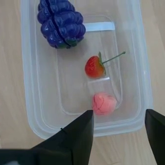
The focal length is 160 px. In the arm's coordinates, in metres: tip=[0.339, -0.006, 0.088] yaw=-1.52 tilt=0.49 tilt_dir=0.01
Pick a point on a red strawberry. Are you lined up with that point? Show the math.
Red strawberry: at (95, 66)
Where the gripper would land: (111, 113)
Gap right in the image ≈ -0.019 m
Gap up in the image ≈ 0.055 m
Image right, in the arm's axes = (cos(yaw), sin(yaw)) = (cos(-1.52), sin(-1.52)) = (0.051, -0.999)
Image up, in the arm's axes = (-sin(yaw), cos(yaw)) = (0.999, 0.051)
Move = gap right * image right + gap up * image up = -0.019 * (0.051, -0.999) + 0.055 * (0.999, 0.051) = (0.054, 0.022) m
New position = tip + move = (0.339, -0.006) + (0.054, 0.022) = (0.393, 0.016) m
Distance to move = sqrt(0.054^2 + 0.022^2) = 0.058 m
Lined up (within 0.02 m)? 0.058 >= 0.02, so no
